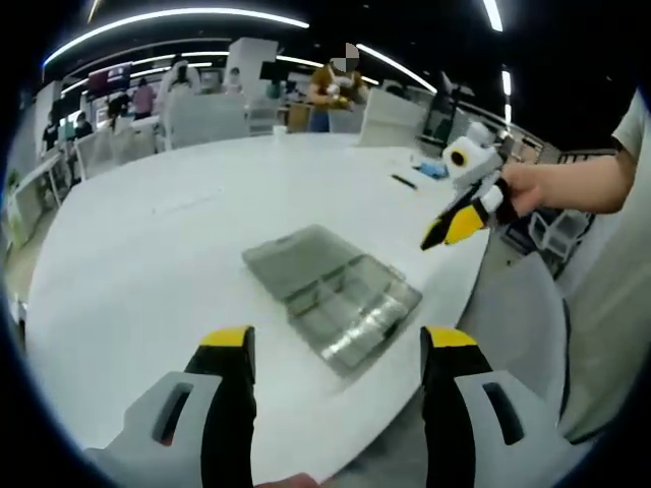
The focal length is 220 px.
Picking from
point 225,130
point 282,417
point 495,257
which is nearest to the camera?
point 282,417

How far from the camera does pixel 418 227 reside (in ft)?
1.798

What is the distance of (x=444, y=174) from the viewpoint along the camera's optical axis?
107.5 cm

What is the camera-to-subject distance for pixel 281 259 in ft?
1.122

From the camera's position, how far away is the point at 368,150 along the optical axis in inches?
45.66

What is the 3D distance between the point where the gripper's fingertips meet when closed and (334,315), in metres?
0.173

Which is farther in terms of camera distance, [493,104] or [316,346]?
[493,104]

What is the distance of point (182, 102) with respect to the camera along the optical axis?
2.582ft

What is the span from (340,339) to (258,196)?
1.322ft

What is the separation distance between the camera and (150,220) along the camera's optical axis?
0.365 m

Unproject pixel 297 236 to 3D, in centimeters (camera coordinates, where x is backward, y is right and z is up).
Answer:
(-38.8, -6.8, 0.1)

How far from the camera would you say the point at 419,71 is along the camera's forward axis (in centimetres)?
360.1

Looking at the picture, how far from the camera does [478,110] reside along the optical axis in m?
3.512

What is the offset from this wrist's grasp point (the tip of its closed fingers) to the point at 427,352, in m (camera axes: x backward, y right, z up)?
(0.039, 0.047, -0.005)

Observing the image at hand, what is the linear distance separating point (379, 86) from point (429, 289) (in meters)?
5.278

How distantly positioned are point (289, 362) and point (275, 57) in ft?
16.424

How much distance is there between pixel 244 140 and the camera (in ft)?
3.121

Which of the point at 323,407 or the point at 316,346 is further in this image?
the point at 316,346

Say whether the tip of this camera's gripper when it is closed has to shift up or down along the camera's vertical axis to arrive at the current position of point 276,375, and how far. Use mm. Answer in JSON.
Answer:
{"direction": "down", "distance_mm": 113}

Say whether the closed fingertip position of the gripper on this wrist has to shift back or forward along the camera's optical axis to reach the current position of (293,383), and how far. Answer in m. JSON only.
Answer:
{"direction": "forward", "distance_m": 0.082}

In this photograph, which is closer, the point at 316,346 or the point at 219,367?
the point at 219,367

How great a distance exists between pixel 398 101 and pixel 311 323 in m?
1.435

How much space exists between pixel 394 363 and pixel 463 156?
297 mm

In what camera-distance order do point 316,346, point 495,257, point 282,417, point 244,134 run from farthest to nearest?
point 495,257 > point 244,134 > point 316,346 > point 282,417

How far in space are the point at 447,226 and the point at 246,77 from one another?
180.95 inches

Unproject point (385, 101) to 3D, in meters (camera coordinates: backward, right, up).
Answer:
(-1.101, 0.302, 0.821)

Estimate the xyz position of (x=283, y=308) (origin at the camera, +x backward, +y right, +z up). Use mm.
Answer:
(-291, -74, -102)
